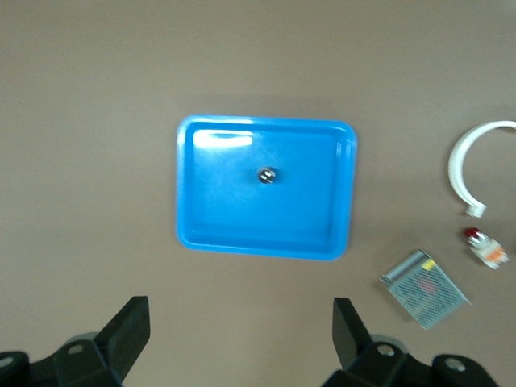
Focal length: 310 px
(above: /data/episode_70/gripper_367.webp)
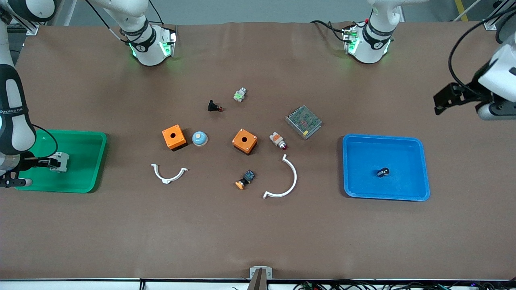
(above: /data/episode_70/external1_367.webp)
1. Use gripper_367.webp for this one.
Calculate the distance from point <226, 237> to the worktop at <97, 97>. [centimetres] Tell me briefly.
About 38.4 cm apart.
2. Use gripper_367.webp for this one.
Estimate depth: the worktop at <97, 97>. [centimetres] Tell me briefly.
Close to 62.6 cm.
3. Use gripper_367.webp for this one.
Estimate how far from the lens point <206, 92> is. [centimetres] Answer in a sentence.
It's about 60.7 cm away.
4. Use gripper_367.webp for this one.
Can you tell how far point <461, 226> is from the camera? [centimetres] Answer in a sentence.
It's about 60.4 cm away.
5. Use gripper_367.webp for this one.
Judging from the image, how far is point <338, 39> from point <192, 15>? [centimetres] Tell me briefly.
approx 27.9 cm
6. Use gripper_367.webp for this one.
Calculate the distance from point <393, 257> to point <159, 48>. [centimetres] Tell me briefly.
About 61.6 cm, straight-line.
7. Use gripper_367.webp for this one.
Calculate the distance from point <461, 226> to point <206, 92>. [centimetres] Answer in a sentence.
That's roughly 56.1 cm.
